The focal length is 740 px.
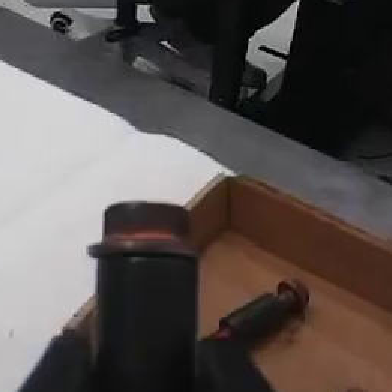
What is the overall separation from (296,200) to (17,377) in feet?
0.617

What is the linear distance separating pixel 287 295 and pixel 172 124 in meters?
0.194

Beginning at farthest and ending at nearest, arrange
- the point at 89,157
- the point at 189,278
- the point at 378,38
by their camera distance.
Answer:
the point at 378,38 → the point at 89,157 → the point at 189,278

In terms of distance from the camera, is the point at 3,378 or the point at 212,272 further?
the point at 212,272

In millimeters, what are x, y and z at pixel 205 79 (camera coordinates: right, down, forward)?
(21, -284, 1784)

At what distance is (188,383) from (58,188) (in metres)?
0.382

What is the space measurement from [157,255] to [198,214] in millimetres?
317

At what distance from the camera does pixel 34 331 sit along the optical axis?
394 millimetres

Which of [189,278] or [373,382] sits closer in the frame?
[189,278]

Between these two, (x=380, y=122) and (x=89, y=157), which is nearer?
(x=89, y=157)

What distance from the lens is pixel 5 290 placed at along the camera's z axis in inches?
16.28

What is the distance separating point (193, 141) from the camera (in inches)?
21.32

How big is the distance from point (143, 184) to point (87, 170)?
41 millimetres

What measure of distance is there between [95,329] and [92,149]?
1.350 feet

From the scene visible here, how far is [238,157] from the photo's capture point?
533mm

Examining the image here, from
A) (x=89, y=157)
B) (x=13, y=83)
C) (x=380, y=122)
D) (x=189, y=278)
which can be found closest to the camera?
(x=189, y=278)

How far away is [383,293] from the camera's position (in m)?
0.427

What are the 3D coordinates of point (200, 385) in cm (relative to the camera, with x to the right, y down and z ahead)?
(0.1, 2.8, 10.9)

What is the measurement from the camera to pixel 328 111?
1668 millimetres

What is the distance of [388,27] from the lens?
166.2 cm

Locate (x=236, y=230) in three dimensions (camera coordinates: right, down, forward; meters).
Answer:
(0.025, 0.022, 0.464)

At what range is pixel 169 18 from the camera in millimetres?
1786

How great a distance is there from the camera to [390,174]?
1.699m
